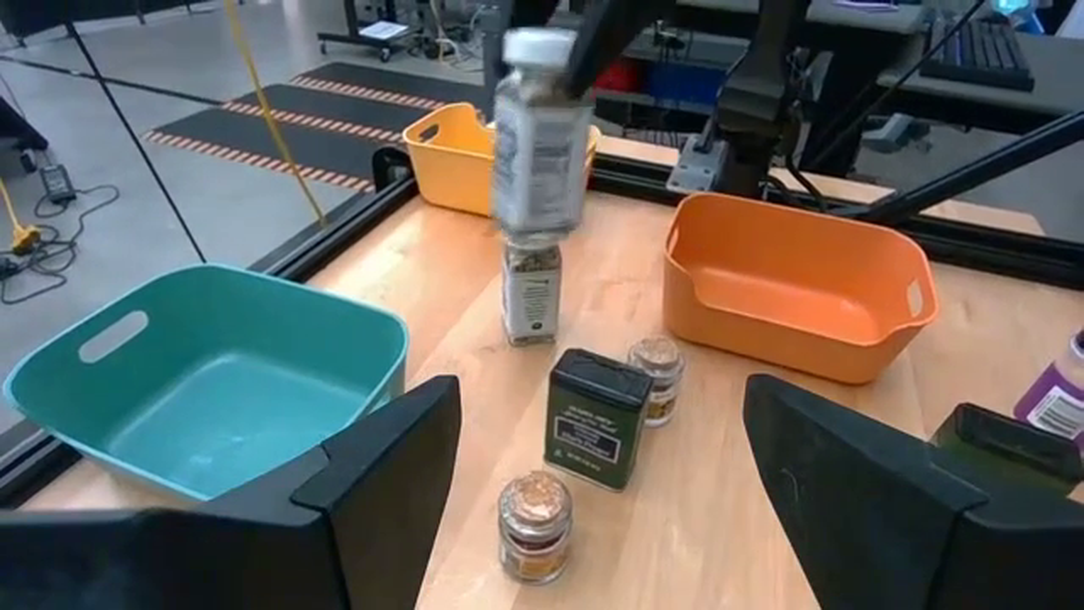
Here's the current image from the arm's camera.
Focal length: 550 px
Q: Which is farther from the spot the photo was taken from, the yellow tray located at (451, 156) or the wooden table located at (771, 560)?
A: The yellow tray is the more distant one.
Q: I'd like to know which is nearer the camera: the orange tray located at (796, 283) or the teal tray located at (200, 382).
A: The teal tray sits closer.
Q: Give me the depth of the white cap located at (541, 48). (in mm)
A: It's about 270 millimeters away.
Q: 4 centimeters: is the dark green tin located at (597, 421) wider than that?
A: yes
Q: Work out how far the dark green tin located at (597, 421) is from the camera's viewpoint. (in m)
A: Roughly 0.325 meters.
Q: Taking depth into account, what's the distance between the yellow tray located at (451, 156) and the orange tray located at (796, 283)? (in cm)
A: Close to 37.4 centimeters.
